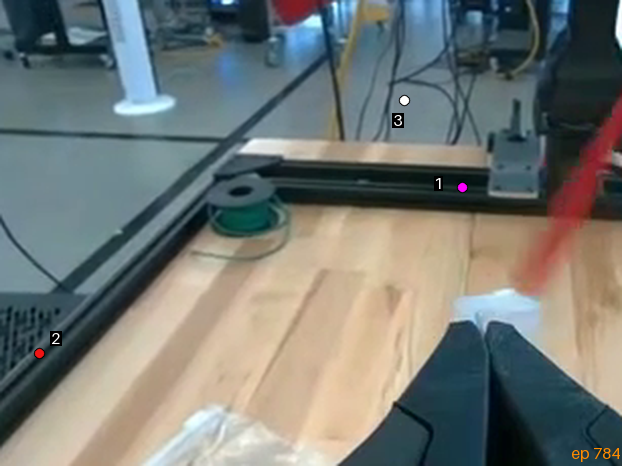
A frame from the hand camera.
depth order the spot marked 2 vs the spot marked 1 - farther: spot marked 1
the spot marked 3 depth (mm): 3247
